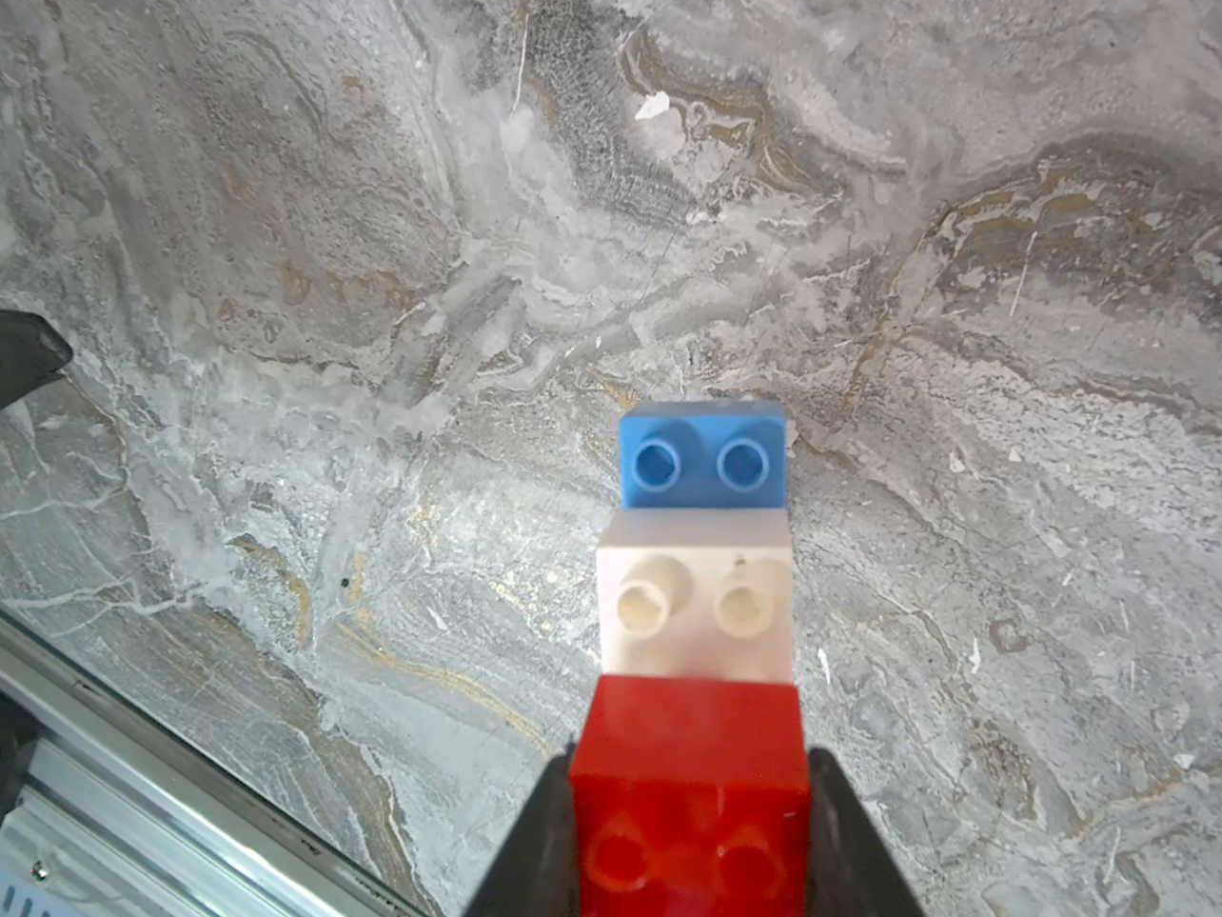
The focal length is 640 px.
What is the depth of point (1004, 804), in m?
0.247
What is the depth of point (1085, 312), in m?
0.214
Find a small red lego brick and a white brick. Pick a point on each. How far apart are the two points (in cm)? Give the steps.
Small red lego brick: at (689, 763), depth ≈ 8.5 cm
White brick: at (696, 568), depth ≈ 10.2 cm
Difference in the image plane ≈ 2.1 cm
Depth difference = 10.2 - 8.5 = 1.7 cm
Distance = √(difference in the image plane² + depth difference²) = √(2.1² + 1.7²) = 2.7 cm
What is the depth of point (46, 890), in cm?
32.5
